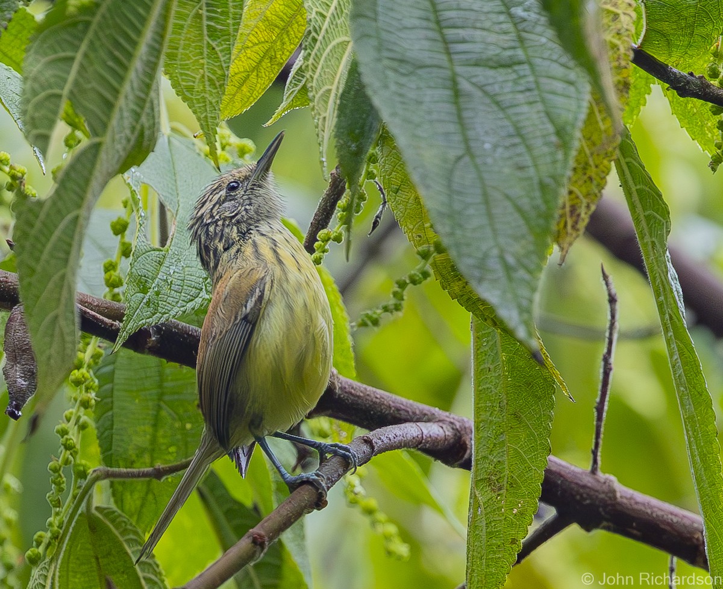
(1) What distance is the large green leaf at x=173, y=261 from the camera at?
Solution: 0.265 meters
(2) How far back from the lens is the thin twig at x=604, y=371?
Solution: 0.298 meters
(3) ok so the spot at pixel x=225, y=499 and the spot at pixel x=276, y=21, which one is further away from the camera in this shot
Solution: The spot at pixel x=225, y=499
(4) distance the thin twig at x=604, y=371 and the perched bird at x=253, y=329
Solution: 0.095 meters
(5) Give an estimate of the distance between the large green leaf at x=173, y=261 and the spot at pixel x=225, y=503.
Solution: 0.091 meters
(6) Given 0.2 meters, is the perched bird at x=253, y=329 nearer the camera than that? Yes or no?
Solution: No
